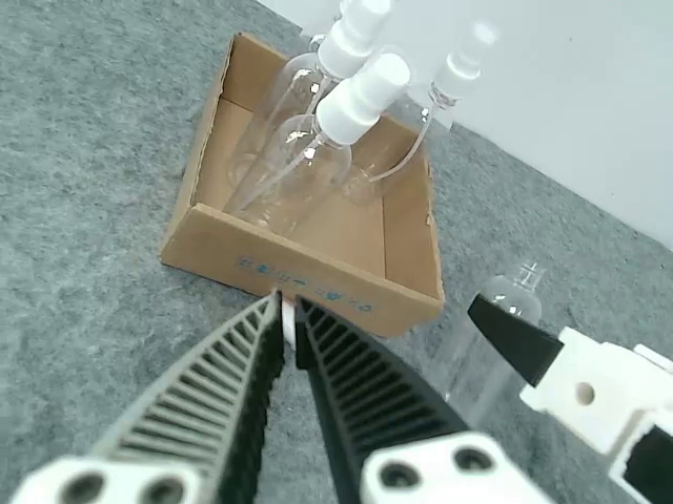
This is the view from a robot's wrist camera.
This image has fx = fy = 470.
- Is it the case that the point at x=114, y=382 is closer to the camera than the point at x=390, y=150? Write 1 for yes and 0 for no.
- 1
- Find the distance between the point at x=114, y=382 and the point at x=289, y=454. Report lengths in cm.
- 9cm.
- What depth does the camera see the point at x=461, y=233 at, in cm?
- 42cm.
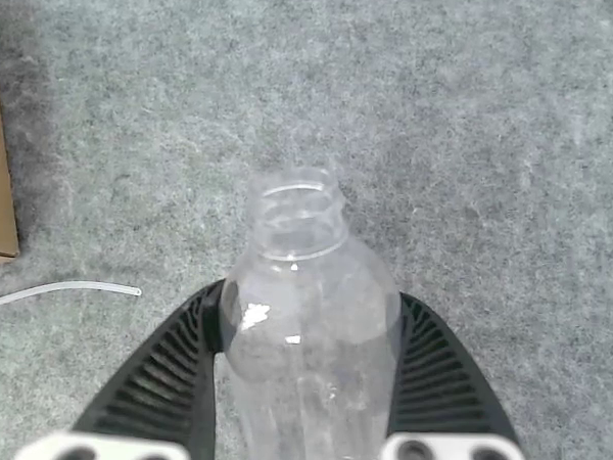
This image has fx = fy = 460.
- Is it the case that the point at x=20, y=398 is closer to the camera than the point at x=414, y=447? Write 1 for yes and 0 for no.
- 0
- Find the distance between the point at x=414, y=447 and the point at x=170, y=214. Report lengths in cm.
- 17cm.
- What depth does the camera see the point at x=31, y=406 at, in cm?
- 21cm.
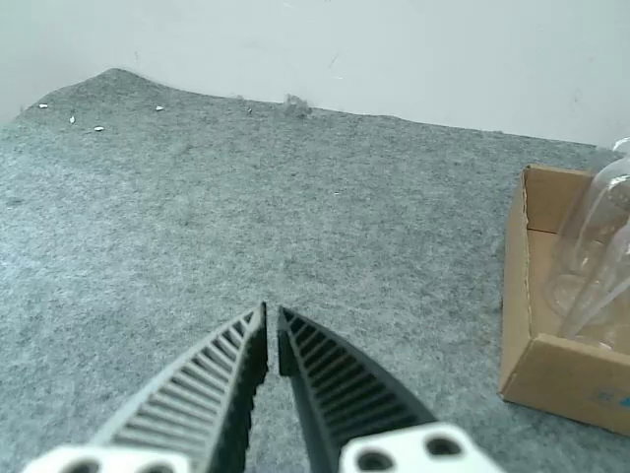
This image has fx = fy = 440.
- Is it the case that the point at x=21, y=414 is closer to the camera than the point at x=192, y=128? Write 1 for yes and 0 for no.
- 1
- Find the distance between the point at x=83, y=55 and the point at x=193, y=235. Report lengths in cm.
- 38cm.
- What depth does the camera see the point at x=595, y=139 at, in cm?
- 42cm.
